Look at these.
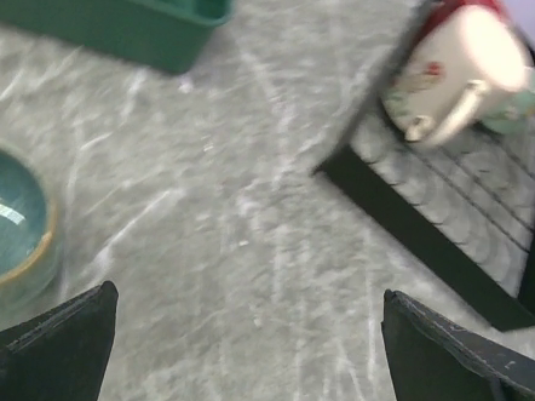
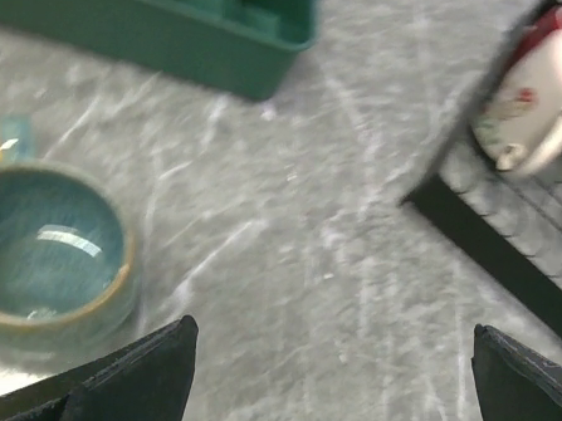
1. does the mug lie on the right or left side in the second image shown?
Right.
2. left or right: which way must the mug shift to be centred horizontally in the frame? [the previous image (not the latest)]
Left.
